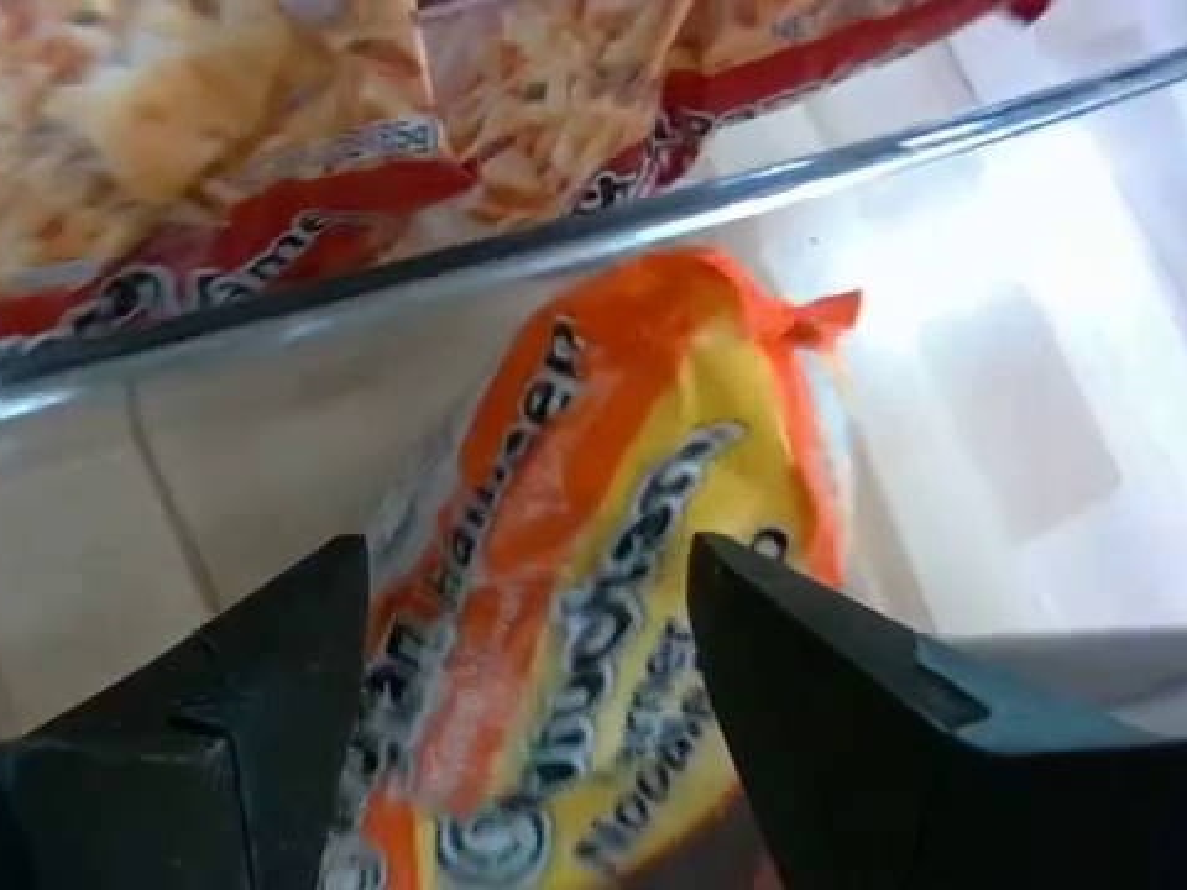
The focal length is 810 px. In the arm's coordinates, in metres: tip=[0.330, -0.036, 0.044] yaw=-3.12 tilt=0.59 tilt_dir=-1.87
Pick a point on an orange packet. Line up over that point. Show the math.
Orange packet: pixel (602, 545)
Where the gripper would land: (553, 578)
Error right in the picture ≈ 0.005 m
Error up in the picture ≈ 0.004 m
Picture right, in the arm's axes = (cos(yaw), sin(yaw)) = (cos(-3.12), sin(-3.12)) = (-1.000, -0.022)
Picture up, in the arm's axes = (-sin(yaw), cos(yaw)) = (0.022, -1.000)
Move = error right * picture right + error up * picture up = 0.005 * (-1.000, -0.022) + 0.004 * (0.022, -1.000) = (-0.005, -0.004) m
Goal = tip + move = (0.330, -0.036) + (-0.005, -0.004) = (0.325, -0.040) m
Length of the move = sqrt((-0.005)^2 + (-0.004)^2) = 0.006 m
Already lined up (within 0.02 m)? 0.006 < 0.02, so yes
